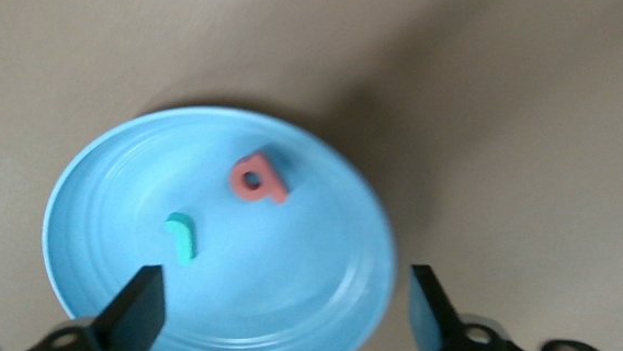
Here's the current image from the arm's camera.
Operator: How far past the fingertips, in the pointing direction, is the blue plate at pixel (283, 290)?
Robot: Still 0.089 m.
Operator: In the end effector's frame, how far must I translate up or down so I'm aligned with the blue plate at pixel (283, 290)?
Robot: It's 0.053 m down.
